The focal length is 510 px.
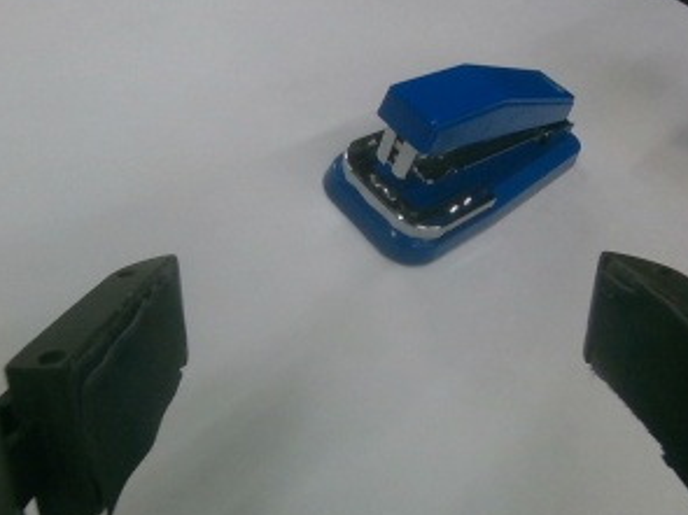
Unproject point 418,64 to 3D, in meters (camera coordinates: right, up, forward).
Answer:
(0.042, 0.110, 0.286)

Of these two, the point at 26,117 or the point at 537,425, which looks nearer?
the point at 537,425

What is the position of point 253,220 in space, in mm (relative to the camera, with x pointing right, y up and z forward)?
(-34, 14, 189)

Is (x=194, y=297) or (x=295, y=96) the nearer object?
(x=194, y=297)

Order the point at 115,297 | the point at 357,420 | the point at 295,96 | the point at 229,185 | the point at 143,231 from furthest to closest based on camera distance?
the point at 295,96 > the point at 229,185 > the point at 143,231 > the point at 357,420 > the point at 115,297

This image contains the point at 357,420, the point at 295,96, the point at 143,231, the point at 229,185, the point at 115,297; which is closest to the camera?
the point at 115,297

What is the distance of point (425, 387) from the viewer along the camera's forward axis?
0.544 ft

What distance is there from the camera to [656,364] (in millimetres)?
79

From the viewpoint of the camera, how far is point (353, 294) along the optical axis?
0.592ft

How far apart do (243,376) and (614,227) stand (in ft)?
0.614

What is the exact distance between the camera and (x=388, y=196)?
7.47 inches

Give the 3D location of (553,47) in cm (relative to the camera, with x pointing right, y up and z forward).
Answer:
(14.2, 14.2, 34.1)

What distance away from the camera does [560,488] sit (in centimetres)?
15.6

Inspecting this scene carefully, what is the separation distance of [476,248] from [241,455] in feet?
0.404

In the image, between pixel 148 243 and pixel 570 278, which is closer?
pixel 148 243

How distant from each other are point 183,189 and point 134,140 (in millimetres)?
32

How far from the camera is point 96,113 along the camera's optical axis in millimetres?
202

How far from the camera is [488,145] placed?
0.695 ft

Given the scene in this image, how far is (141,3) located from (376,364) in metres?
0.219

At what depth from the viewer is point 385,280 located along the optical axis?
0.188 m

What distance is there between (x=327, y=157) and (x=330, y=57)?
7.8 centimetres

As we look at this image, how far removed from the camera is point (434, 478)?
149 millimetres

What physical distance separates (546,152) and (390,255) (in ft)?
0.349
